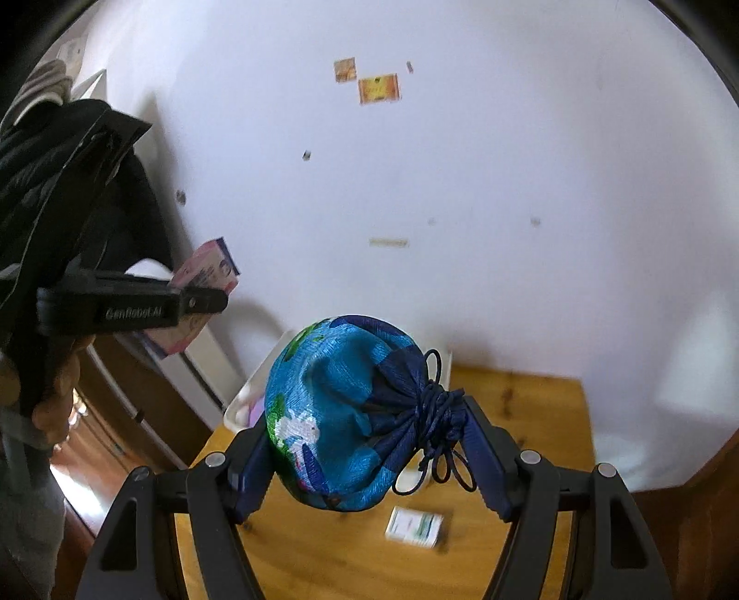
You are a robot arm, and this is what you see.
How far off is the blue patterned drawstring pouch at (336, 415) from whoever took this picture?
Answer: 8.2 cm
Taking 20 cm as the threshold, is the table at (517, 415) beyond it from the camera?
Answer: yes
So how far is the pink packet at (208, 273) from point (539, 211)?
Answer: 40.6 cm
